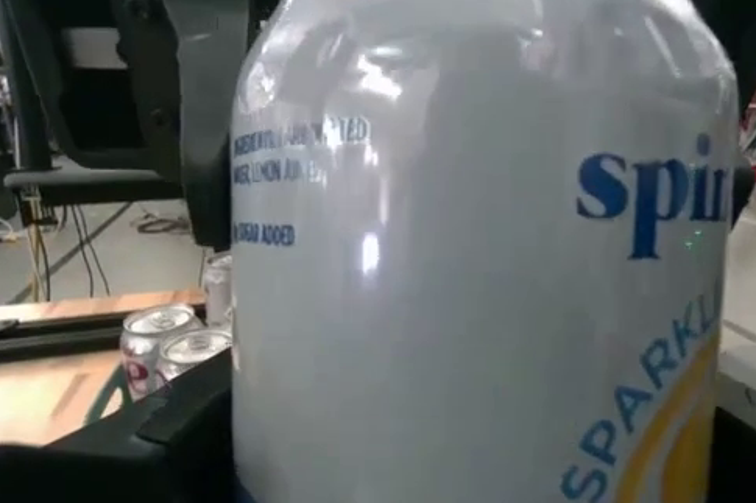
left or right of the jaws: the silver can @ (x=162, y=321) left
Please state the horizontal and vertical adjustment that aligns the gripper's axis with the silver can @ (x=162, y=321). 20 centimetres left and 14 centimetres down
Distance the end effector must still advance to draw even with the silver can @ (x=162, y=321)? about 27 centimetres
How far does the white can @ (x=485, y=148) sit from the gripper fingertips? about 7 centimetres
